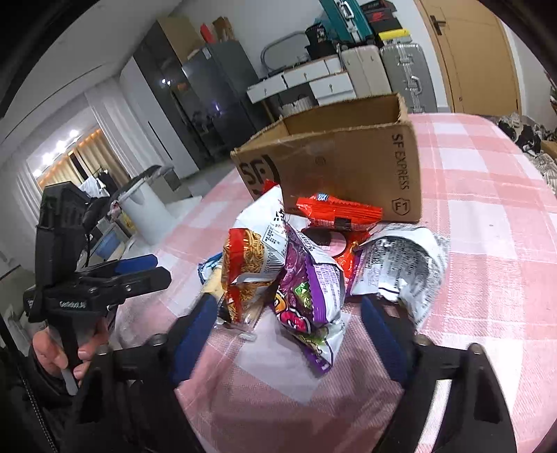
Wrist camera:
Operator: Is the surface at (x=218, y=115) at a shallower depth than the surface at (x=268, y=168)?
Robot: no
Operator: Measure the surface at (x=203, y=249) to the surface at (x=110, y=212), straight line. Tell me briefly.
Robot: 1480 millimetres or so.
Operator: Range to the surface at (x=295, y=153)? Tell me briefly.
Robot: Roughly 202 millimetres from the viewpoint.
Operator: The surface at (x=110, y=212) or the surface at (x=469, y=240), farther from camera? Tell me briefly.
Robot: the surface at (x=110, y=212)
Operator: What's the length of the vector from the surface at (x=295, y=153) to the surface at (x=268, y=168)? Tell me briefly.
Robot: My estimate is 43 millimetres.
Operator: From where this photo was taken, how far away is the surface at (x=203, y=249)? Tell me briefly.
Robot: Maybe 339 millimetres.
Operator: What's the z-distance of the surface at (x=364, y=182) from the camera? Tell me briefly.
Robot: I'd estimate 188 millimetres.
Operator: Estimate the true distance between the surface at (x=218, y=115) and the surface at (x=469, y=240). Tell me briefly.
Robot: Roughly 2774 millimetres.
